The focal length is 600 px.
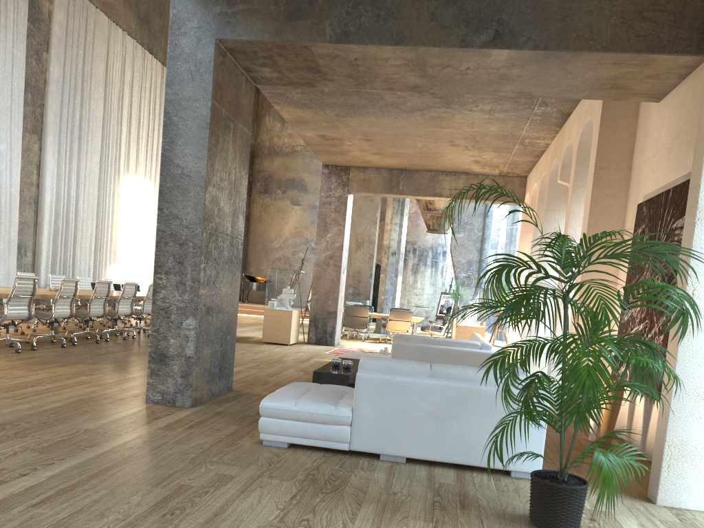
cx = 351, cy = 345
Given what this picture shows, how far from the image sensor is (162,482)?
347 centimetres

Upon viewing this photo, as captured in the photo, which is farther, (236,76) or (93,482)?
(236,76)

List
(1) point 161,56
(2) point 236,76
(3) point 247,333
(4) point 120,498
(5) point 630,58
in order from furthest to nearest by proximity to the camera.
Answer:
(1) point 161,56 → (3) point 247,333 → (2) point 236,76 → (5) point 630,58 → (4) point 120,498

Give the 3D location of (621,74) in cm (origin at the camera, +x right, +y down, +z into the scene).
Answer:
(232, -234, 522)

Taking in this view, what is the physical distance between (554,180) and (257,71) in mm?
5448

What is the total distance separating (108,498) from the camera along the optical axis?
314 cm

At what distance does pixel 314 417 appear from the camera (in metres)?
4.36

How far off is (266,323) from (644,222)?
26.5 feet

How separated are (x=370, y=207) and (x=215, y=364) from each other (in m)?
14.6

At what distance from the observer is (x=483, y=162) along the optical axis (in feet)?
37.4

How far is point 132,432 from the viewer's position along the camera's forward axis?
449 cm

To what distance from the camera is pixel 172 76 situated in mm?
5332

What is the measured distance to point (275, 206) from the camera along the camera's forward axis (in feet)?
88.0

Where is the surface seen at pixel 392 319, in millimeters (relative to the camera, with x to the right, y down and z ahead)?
(997, -654, 14984)

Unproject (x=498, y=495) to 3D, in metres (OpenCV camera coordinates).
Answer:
(0.92, 0.94, 3.79)

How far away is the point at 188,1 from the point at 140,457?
397cm

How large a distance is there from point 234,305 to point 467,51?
10.8 feet

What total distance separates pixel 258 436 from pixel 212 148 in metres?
2.63

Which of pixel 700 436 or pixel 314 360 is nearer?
pixel 700 436

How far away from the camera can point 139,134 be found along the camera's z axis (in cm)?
2038

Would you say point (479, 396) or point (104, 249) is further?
point (104, 249)

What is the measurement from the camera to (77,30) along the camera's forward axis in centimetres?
1664

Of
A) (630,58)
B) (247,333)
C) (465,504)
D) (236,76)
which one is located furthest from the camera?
(247,333)
